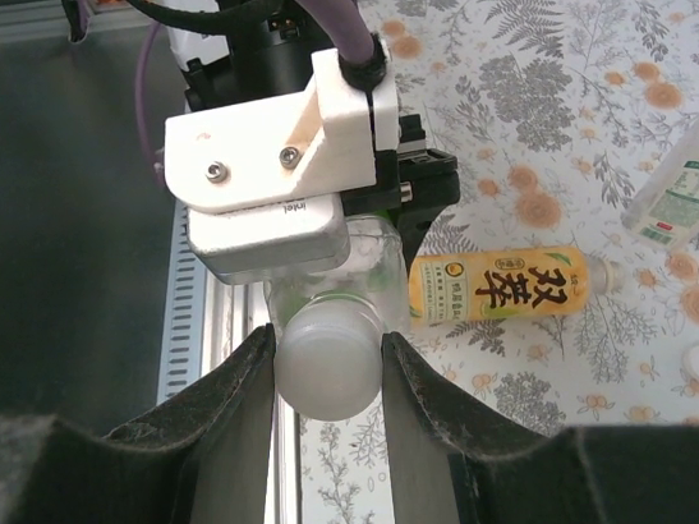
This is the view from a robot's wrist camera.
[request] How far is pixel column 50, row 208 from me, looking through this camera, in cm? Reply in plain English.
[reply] Roughly 57.4 cm.
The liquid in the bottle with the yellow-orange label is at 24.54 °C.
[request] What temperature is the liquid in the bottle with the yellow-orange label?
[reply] The liquid in that bottle is at 24.54 °C.
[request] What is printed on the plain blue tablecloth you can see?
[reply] It isn't plain blue; it's pale with a plant pattern.
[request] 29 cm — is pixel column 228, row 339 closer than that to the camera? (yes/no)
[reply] no
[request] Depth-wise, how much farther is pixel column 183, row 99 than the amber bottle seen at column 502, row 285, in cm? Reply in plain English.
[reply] About 21.5 cm further away.
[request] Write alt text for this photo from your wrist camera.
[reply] A gripper with dark fingers is in front of a capped clear container, with another robot arm and bottles on a patterned surface behind it.
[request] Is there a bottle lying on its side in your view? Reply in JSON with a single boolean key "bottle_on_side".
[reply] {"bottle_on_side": true}
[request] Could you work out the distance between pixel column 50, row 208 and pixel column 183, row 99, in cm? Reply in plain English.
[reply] I'd say 21.1 cm.
